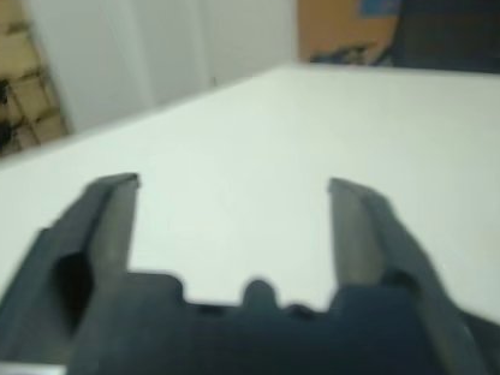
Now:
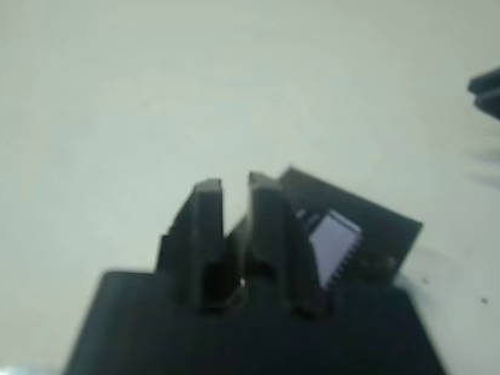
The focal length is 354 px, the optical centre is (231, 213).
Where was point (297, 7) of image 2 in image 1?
[348, 147]
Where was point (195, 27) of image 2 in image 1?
[267, 162]
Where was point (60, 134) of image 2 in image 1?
[181, 252]
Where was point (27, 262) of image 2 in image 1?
hidden
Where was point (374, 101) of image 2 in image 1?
[440, 228]
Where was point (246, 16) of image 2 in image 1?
[308, 154]
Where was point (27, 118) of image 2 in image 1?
[148, 238]
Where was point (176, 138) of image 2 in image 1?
[280, 258]
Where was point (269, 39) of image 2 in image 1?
[333, 173]
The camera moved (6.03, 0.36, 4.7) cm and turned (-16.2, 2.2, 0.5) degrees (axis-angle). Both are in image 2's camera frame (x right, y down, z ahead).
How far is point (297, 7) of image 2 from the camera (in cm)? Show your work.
Match in image 1: (348, 147)
Lens distortion: small
With the camera's turn undone = (348, 147) rotated by (16.2, -2.2, -0.5) degrees = (343, 35)
Disparity in x = 343 − 297 = 46 px
Pixels from centre = 343 − 231 = 112 px
Depth = (focal length × move right − pixels from centre × move ahead) / disparity = (354 × 6.03 − 112 × 4.7) / 46 = (2134.62 − 526.4) / 46 = 1608.22 / 46 = 35.0 cm
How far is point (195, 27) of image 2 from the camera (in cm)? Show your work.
Match in image 1: (267, 162)
Lens distortion: small
With the camera's turn undone = (267, 162) rotated by (16.2, -2.2, -0.5) degrees = (255, 52)
Disparity in x = 255 − 195 = 60 px
Pixels from centre = 255 − 231 = 24 px
Depth = (focal length × move right − pixels from centre × move ahead) / disparity = (354 × 6.03 − 24 × 4.7) / 60 = (2134.62 − 112.8) / 60 = 2021.82 / 60 = 33.7 cm
